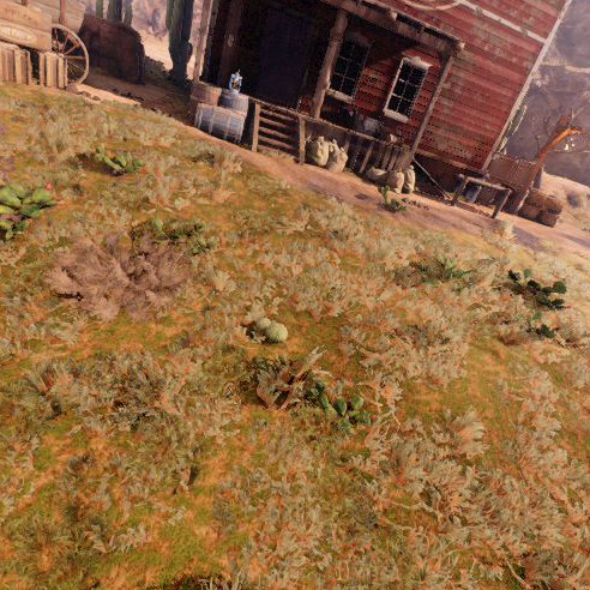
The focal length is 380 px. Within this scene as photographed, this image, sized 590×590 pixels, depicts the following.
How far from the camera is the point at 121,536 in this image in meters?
2.56

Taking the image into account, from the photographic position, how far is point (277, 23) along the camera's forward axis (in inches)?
686

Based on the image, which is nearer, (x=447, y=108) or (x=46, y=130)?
(x=46, y=130)

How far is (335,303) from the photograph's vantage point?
488 cm

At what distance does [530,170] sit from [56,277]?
1600 cm

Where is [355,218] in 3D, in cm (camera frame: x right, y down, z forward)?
(109, -135, 688)

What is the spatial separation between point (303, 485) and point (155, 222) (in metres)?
3.68

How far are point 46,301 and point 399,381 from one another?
3.77 m

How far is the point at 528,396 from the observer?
14.7 feet

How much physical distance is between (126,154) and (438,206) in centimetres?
800

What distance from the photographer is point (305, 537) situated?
2810 mm

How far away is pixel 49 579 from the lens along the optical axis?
227 centimetres

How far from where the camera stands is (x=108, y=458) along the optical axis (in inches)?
118

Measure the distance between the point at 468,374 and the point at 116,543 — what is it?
389 centimetres

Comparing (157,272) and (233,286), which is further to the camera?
(233,286)

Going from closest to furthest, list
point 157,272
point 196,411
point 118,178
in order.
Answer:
1. point 196,411
2. point 157,272
3. point 118,178

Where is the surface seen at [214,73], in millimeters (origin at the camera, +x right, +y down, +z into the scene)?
(-2291, -6283, 11145)

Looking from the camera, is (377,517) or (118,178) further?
(118,178)

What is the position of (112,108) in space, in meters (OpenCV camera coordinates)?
(-3.46, -3.53, 7.43)

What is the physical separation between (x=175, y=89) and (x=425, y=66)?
9159 mm

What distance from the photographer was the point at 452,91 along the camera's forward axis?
40.9ft

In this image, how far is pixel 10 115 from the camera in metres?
6.00

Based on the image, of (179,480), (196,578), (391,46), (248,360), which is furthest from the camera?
(391,46)
